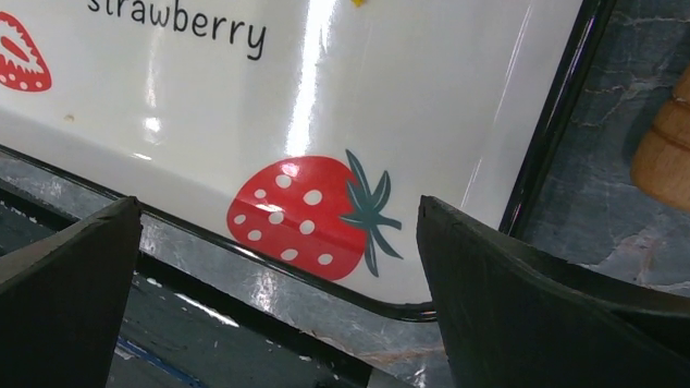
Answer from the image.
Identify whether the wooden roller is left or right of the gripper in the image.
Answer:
right
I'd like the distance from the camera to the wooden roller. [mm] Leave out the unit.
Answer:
139
